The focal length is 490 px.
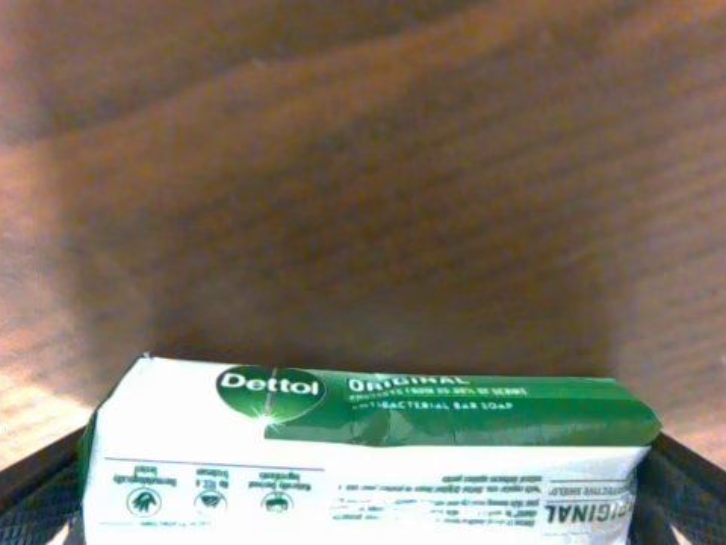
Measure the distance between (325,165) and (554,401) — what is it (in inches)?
2.08

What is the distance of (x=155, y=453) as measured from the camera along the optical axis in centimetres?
7.0

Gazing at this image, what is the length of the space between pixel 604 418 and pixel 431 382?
0.089ft

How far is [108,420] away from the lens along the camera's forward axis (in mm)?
71

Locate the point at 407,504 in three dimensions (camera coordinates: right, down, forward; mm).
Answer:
(7, 35, 74)

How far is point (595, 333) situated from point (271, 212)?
6.3cm

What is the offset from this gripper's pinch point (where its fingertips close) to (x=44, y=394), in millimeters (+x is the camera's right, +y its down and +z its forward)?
(-65, -10, 4)

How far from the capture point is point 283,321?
9.2cm

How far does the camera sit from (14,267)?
0.089 meters

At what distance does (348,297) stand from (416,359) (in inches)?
0.72

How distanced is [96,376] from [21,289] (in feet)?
0.069

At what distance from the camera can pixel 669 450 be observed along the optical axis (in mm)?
73

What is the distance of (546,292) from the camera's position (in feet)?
0.290

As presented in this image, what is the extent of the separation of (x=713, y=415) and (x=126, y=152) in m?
0.121

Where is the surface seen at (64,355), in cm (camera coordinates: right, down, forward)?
(-5.8, 1.6, 9.5)

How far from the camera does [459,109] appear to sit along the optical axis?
0.077 m

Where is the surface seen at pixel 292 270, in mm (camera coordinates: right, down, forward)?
(-12, 0, 88)

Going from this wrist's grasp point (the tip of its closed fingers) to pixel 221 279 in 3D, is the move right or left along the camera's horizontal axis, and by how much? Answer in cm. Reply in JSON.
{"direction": "left", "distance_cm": 2.6}

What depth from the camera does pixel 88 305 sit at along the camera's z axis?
0.091 m

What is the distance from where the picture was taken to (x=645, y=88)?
7.5 cm

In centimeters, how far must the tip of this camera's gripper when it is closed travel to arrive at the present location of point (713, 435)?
7.1
